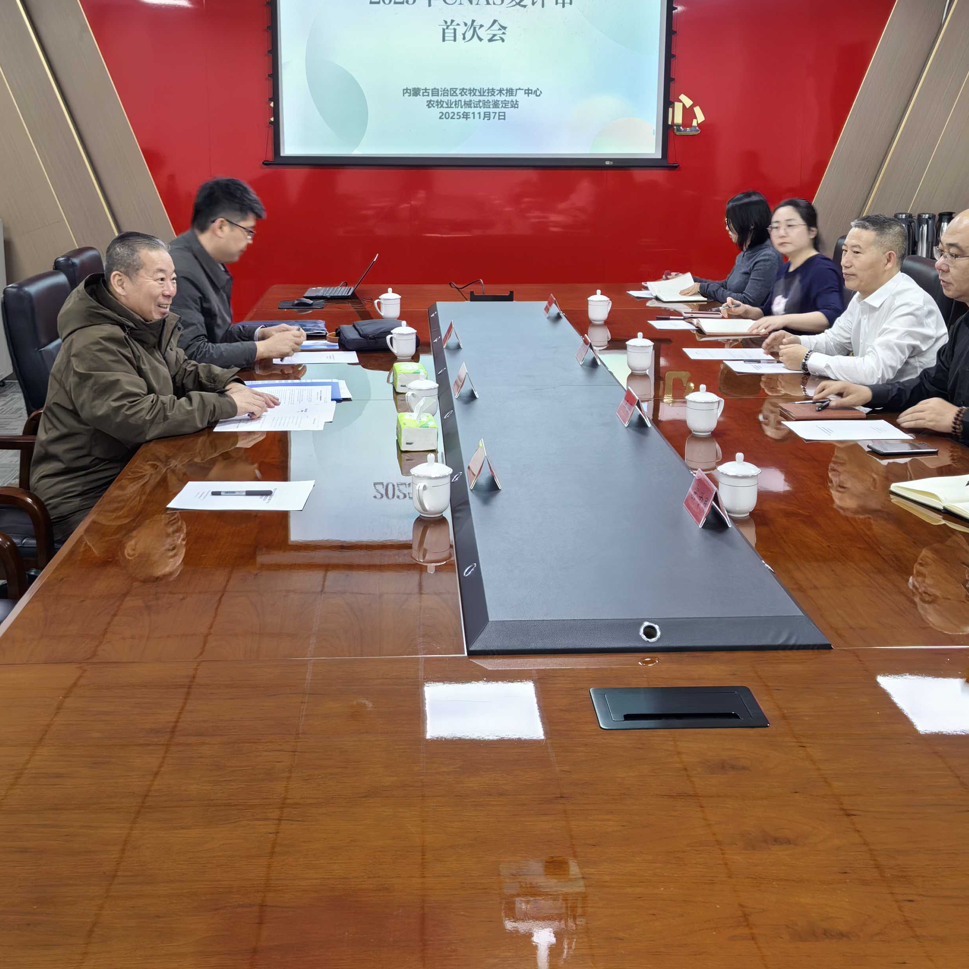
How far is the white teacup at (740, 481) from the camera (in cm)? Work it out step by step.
Opposite edges: (739, 452), (732, 517)
Physical span ~ 14.2 cm
Span in pixels = sqrt((739 - 732)**2 + (517 - 452)**2) = 65 px
Focal length ~ 1260 px
Depth = focal length * physical span / span in pixels = 1260 * 14.2 / 65 = 275.3 cm
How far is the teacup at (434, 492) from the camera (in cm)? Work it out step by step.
Opposite edges: (431, 461), (431, 517)
Physical span ~ 12.1 cm
Span in pixels = 517 - 461 = 56 px
Depth = focal length * physical span / span in pixels = 1260 * 12.1 / 56 = 272.2 cm
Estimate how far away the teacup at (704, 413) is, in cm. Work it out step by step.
Opposite edges: (703, 384), (703, 436)
Physical span ~ 14.0 cm
Span in pixels = 436 - 384 = 52 px
Depth = focal length * physical span / span in pixels = 1260 * 14.0 / 52 = 339.2 cm
